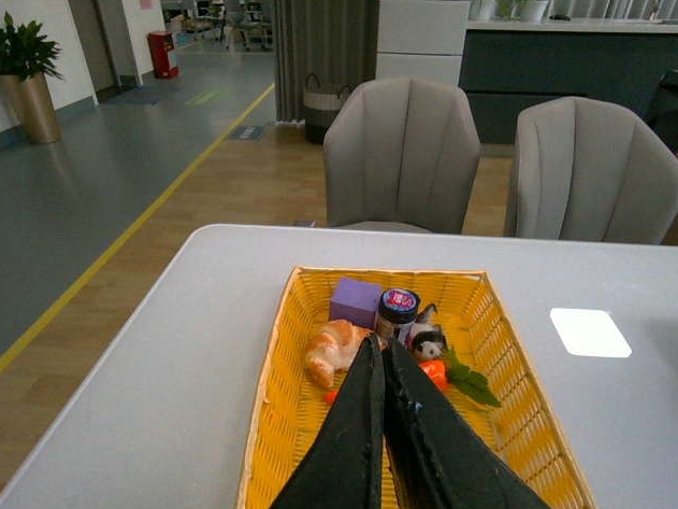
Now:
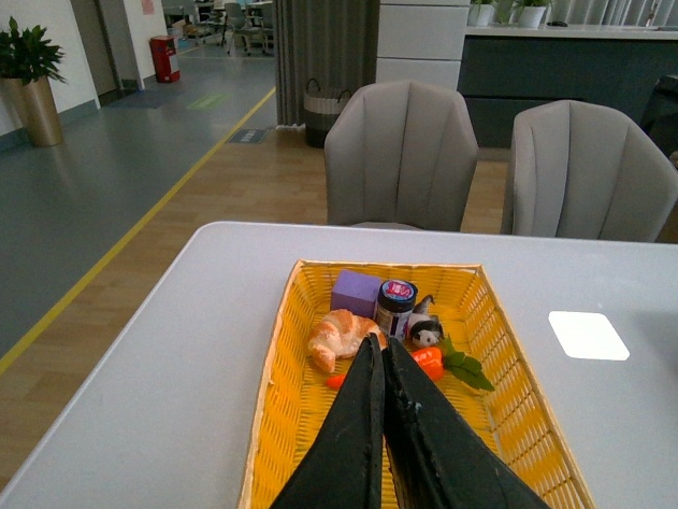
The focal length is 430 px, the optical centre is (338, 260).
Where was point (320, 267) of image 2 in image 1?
[318, 274]
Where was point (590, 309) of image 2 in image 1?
[598, 316]
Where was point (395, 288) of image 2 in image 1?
[397, 298]
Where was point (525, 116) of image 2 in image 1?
[529, 114]
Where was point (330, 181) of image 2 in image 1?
[329, 180]
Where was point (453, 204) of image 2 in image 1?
[456, 203]
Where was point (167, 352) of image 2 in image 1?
[159, 364]
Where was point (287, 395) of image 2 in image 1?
[283, 412]
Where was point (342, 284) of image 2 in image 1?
[341, 293]
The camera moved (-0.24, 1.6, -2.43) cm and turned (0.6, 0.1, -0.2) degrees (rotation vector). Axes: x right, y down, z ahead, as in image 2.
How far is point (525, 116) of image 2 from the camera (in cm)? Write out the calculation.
Same point in image 1: (529, 114)
Lens distortion: small
With the camera's turn undone = (529, 114) rotated by (-0.6, -0.1, 0.2) degrees = (528, 120)
Shift in y = 120 − 116 = 4 px, too small to triangulate
Depth ≈ 108.3 cm
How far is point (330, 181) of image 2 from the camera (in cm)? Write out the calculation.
Same point in image 1: (329, 180)
Lens distortion: small
With the camera's turn undone = (329, 180) rotated by (-0.6, -0.1, 0.2) degrees = (329, 185)
Shift in y = 185 − 181 = 4 px, too small to triangulate
Depth ≈ 124.7 cm
